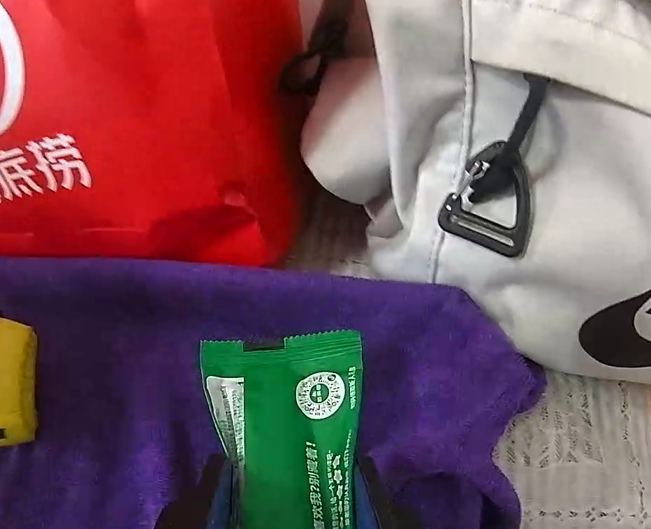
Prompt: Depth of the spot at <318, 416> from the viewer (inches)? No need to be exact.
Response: Depth: 5 inches.

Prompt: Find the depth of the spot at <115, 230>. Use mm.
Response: Its depth is about 179 millimeters.

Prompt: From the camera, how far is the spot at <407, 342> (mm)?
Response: Its depth is about 158 millimeters.

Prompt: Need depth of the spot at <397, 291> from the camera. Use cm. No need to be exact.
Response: I'd say 16 centimeters.

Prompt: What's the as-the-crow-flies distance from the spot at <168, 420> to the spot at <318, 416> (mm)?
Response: Roughly 77 millimeters in a straight line.

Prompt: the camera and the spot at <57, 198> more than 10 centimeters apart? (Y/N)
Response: Y

